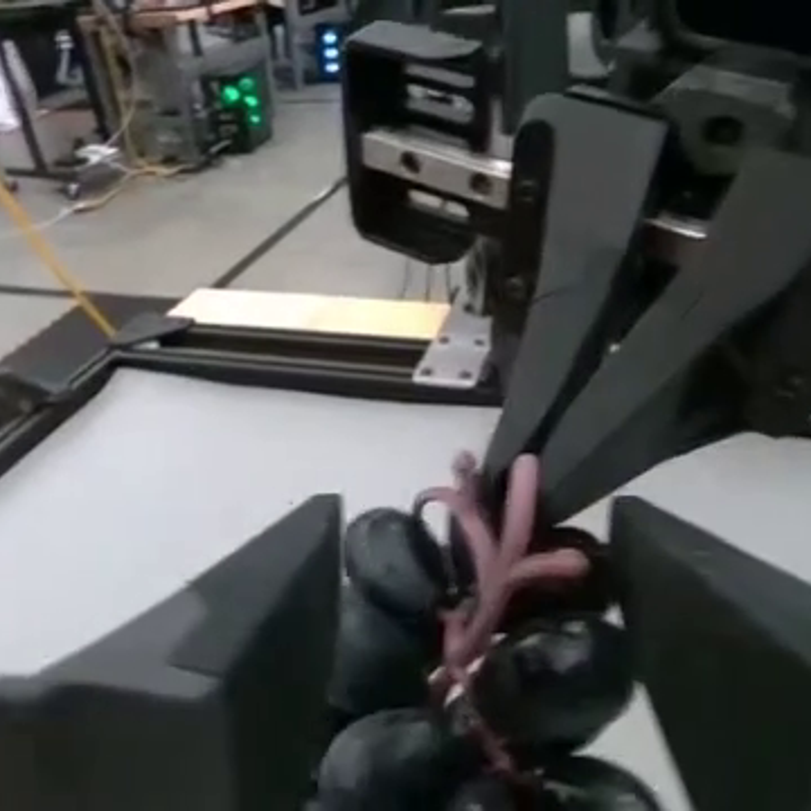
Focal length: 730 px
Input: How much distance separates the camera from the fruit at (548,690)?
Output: Around 0.099 meters.
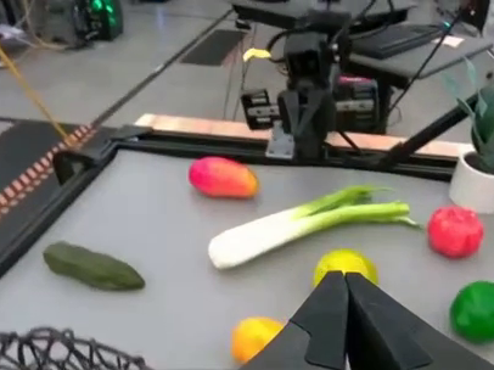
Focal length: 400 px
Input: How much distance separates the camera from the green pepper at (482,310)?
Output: Around 0.422 meters.
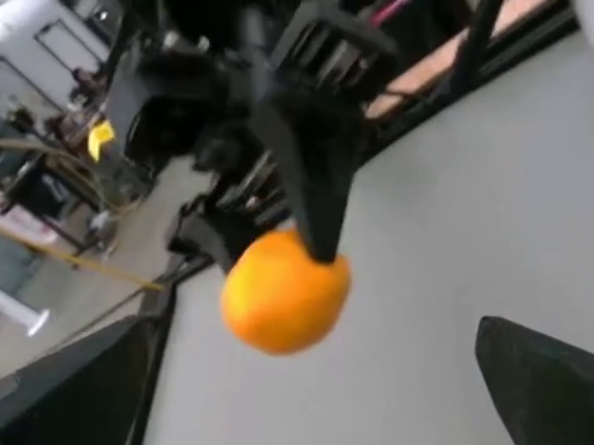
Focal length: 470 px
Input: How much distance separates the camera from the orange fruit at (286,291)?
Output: Around 0.193 meters.
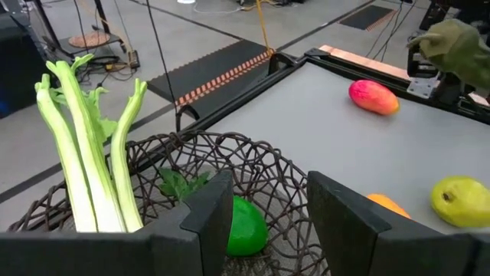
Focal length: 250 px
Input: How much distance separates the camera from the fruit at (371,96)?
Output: Around 0.544 meters.
